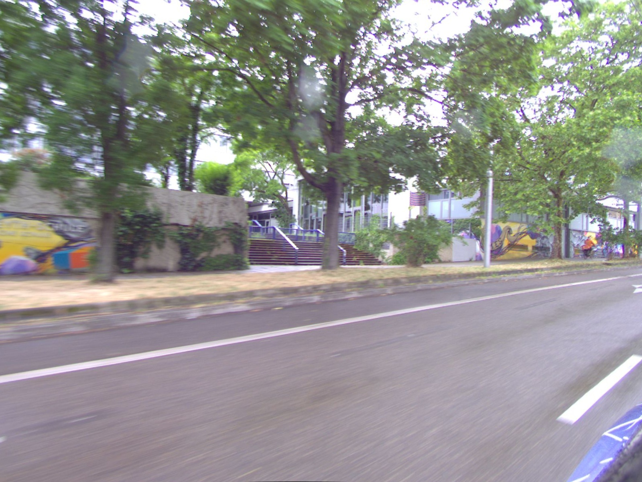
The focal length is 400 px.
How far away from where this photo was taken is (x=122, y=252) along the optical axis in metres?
15.9

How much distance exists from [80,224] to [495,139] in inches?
675

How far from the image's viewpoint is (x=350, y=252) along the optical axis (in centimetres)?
2734

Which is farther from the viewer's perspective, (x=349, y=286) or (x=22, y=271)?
(x=22, y=271)

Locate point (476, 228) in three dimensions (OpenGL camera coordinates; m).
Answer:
(11.61, 0.92, -30.75)

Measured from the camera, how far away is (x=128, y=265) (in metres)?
16.1

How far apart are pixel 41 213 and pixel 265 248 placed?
481 inches

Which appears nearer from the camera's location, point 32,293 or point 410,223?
point 32,293

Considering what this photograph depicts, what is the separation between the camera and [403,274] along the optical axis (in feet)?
43.7

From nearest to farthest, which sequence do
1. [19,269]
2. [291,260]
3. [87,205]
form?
1. [87,205]
2. [19,269]
3. [291,260]

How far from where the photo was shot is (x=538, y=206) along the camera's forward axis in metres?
19.9

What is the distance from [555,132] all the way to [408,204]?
14.8 m

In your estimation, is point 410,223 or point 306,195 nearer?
point 410,223

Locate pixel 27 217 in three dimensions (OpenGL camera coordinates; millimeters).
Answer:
(-10963, 843, -14205)

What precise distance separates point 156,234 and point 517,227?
90.9 ft

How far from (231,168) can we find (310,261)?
23.6ft

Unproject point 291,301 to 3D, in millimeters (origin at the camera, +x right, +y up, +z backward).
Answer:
(-677, -1310, -8930)

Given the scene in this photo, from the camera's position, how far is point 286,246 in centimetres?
2548

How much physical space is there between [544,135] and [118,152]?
20.2 m

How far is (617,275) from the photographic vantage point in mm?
19284

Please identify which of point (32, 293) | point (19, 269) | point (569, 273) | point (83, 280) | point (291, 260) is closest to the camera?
point (32, 293)

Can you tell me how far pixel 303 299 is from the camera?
30.2ft

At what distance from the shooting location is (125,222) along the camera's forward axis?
16.0 metres
